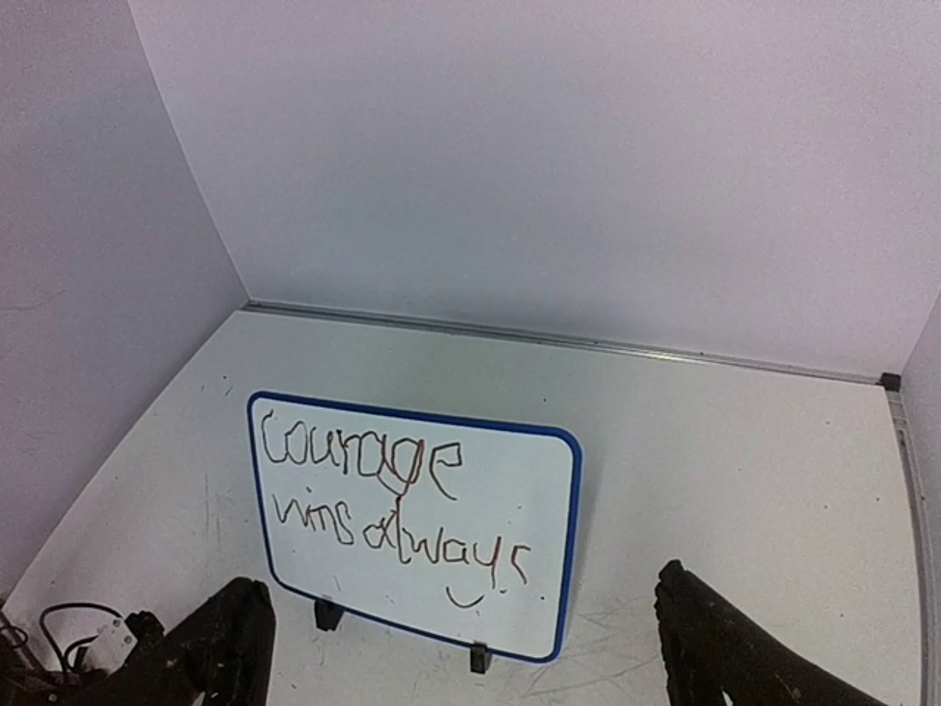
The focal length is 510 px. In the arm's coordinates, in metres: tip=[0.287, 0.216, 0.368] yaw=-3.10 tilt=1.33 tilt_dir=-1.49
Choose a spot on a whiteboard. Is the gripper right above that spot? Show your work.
Whiteboard: at (430, 522)
Where the gripper would land: below the image
Offset right in the image ≈ -0.070 m
Offset up in the image ≈ 0.170 m
Image right, in the arm's axes = (cos(yaw), sin(yaw)) = (cos(-3.10), sin(-3.10)) = (-0.999, -0.042)
Image up, in the arm's axes = (-sin(yaw), cos(yaw)) = (0.042, -0.999)
Move = offset right · image right + offset up · image up = -0.070 · (-0.999, -0.042) + 0.170 · (0.042, -0.999) = (0.077, -0.167) m
New position = tip + move = (0.287, 0.216) + (0.077, -0.167) = (0.364, 0.049) m
Distance to move = √(0.077² + (-0.167)²) = 0.184 m
Lined up (within 0.02 m)? 0.184 ≥ 0.02, so no
